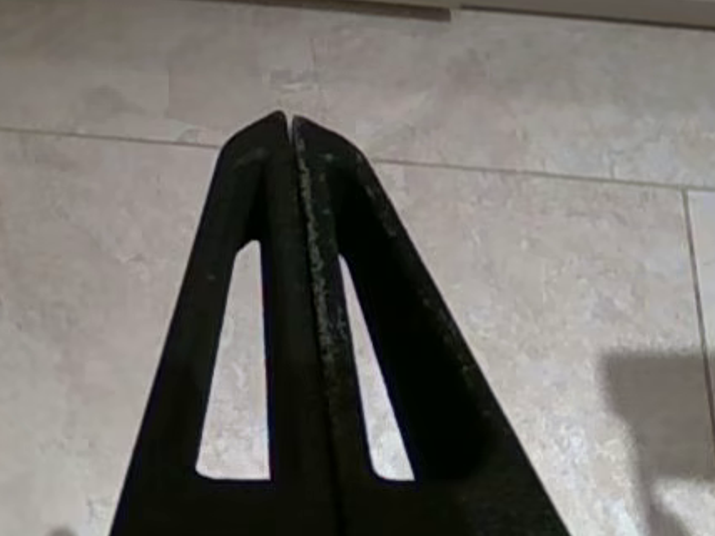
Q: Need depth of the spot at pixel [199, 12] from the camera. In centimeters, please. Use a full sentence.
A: In camera coordinates, the spot at pixel [199, 12] has a depth of 82.5 centimeters.
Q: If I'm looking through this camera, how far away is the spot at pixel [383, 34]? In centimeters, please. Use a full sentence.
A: The camera is separated from the spot at pixel [383, 34] by 84.4 centimeters.
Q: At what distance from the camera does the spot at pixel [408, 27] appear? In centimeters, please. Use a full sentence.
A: Measured from the camera, the spot at pixel [408, 27] is 85.0 centimeters away.
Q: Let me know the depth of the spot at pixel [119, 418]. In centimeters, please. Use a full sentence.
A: Measured from the camera, the spot at pixel [119, 418] is 70.2 centimeters away.
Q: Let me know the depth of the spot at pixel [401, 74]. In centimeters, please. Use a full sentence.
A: Seen from the camera, the spot at pixel [401, 74] lies at a depth of 83.3 centimeters.
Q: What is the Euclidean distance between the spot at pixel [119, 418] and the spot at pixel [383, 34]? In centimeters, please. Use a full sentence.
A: A string stretched from the spot at pixel [119, 418] to the spot at pixel [383, 34] would measure 35.9 centimeters.
